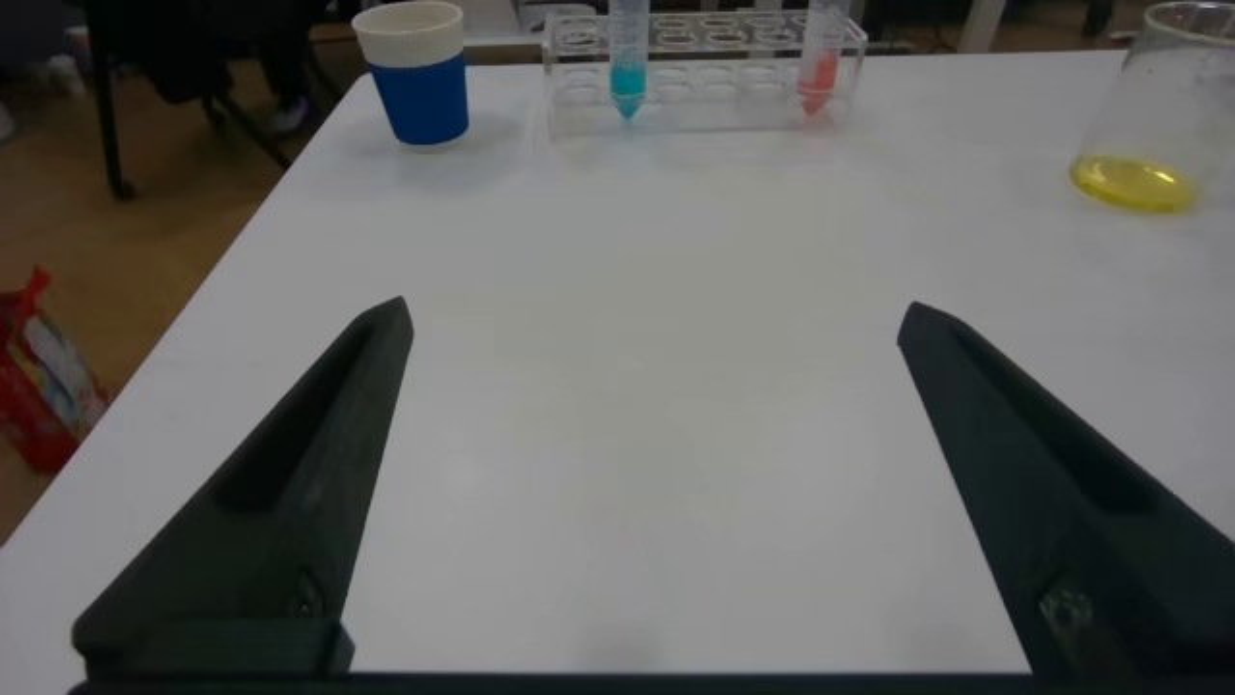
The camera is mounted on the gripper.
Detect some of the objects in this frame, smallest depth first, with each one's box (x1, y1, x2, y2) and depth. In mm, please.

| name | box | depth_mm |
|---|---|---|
| glass beaker | [1069, 2, 1235, 212] | 368 |
| blue and white paper cup | [353, 0, 469, 147] | 425 |
| plastic centrifuge tube | [799, 0, 849, 116] | 464 |
| plastic centrifuge tube | [610, 0, 650, 120] | 470 |
| clear plastic tube rack | [542, 12, 866, 137] | 514 |
| black chair | [85, 0, 340, 201] | 1539 |

